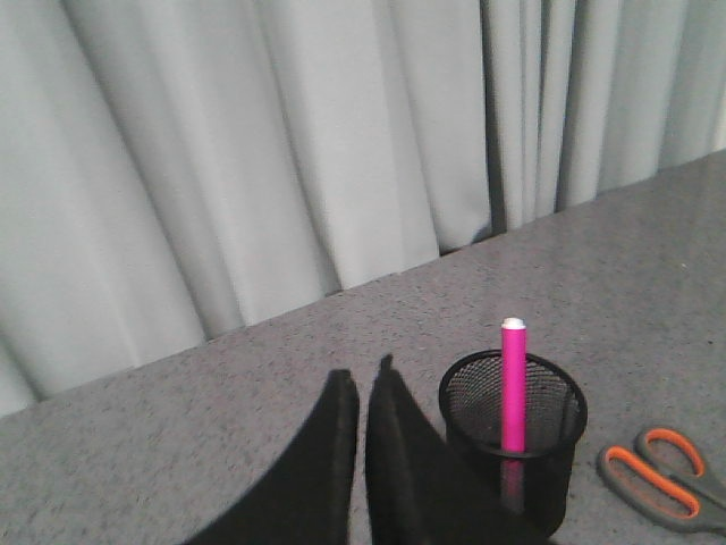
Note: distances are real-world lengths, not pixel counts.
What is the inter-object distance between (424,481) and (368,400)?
27 millimetres

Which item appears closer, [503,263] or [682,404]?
[682,404]

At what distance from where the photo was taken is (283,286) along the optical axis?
0.584 meters

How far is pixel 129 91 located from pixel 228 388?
26.8cm

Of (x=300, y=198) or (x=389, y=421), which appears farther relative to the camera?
(x=300, y=198)

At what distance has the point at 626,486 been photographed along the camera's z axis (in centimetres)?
38.8

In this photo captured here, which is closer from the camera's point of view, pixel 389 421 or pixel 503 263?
pixel 389 421

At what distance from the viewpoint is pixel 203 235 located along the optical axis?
0.537 m

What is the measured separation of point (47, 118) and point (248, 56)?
0.163 m

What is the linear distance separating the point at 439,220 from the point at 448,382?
350mm

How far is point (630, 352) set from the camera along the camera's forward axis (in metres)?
0.504

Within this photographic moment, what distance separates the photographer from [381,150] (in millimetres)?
555

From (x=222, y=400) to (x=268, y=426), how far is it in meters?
0.055

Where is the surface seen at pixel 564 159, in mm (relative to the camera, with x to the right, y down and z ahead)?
(266, -120, 745)

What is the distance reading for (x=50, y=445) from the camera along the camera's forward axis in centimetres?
47.1

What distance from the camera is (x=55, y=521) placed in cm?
41.0

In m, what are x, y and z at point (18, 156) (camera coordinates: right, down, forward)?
(-0.269, -0.073, 0.440)

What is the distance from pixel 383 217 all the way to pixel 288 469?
1.732ft

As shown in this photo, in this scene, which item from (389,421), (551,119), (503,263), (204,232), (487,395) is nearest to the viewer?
(389,421)

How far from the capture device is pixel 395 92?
0.532 meters

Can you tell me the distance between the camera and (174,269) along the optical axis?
0.517 meters

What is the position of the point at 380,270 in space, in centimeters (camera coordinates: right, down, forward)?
(1.9, 2.4, 63.7)

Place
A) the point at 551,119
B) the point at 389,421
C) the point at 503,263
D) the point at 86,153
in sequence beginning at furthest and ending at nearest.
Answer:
1. the point at 551,119
2. the point at 503,263
3. the point at 86,153
4. the point at 389,421
